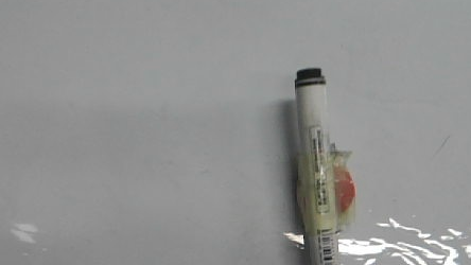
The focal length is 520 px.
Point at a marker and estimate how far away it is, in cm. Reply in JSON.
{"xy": [317, 199], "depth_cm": 25.9}
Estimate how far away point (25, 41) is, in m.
0.29
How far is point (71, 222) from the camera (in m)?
0.29
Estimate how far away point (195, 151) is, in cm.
28.4
